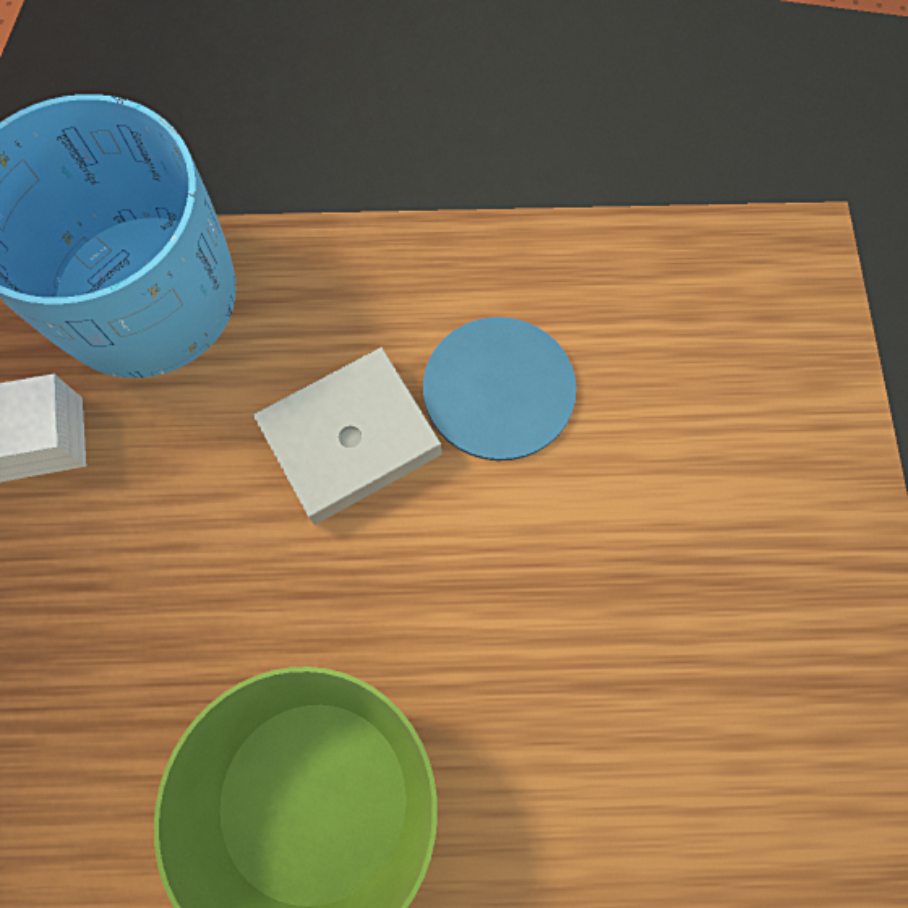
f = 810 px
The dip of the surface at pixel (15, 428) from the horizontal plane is 0 deg.
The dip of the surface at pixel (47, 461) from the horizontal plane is 90 deg.
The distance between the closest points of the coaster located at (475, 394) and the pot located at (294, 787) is 5.4 inches.
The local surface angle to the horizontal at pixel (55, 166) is 89 deg.
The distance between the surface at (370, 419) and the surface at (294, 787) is 7.3 inches.
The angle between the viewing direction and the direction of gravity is 18 deg.
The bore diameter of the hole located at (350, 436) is 0.5 inches.
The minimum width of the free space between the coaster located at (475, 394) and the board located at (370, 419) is 0.2 inches.
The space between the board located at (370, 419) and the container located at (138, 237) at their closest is 2.2 inches.
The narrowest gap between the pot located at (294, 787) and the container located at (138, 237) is 7.0 inches.
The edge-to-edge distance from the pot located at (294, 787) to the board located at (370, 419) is 3.2 inches.
